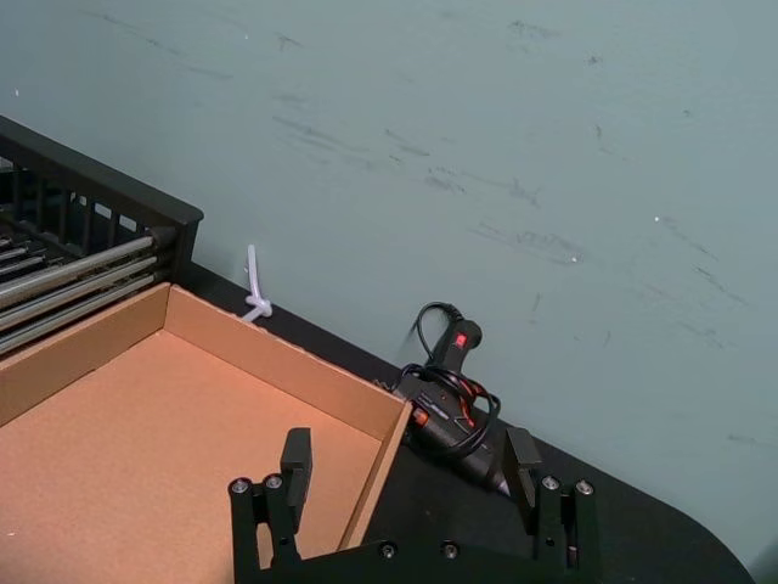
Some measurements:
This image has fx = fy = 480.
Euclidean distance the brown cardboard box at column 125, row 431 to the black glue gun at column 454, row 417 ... 0.210 m
